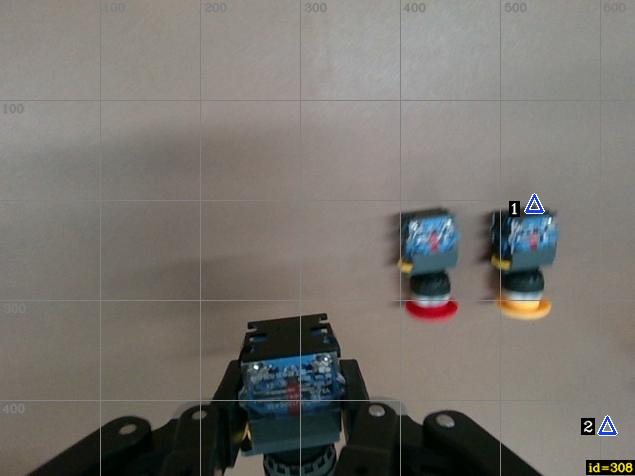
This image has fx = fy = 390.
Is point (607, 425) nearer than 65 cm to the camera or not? yes
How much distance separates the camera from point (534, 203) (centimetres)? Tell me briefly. Its depth is about 28.4 cm.
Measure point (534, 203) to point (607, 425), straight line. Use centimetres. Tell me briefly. roughly 24.8 cm
